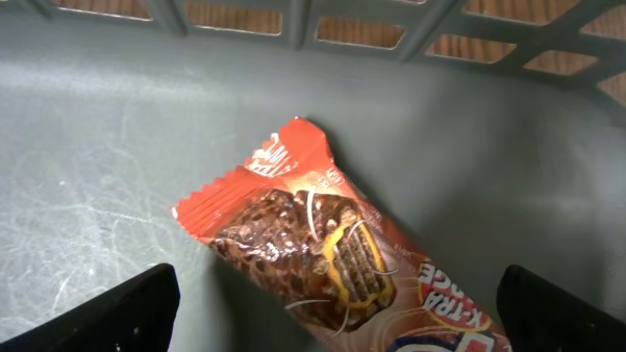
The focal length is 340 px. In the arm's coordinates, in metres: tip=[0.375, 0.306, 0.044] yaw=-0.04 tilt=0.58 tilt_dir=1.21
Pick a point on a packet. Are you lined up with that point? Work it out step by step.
Packet: pixel (281, 216)
Where the gripper would land: (330, 281)
Offset right in the image ≈ -0.014 m
Offset up in the image ≈ 0.018 m
Image right, in the arm's axes = (cos(yaw), sin(yaw)) = (cos(-0.04), sin(-0.04)) = (0.999, -0.040)
Image up, in the arm's axes = (-sin(yaw), cos(yaw)) = (0.040, 0.999)
Move = offset right × image right + offset up × image up = -0.014 × (0.999, -0.040) + 0.018 × (0.040, 0.999) = (-0.013, 0.019) m
Goal = tip + move = (0.375, 0.306) + (-0.013, 0.019) = (0.362, 0.325) m
Distance to move = √((-0.013)² + 0.019²) = 0.023 m
Lined up (within 0.02 m)? 0.023 ≥ 0.02, so no
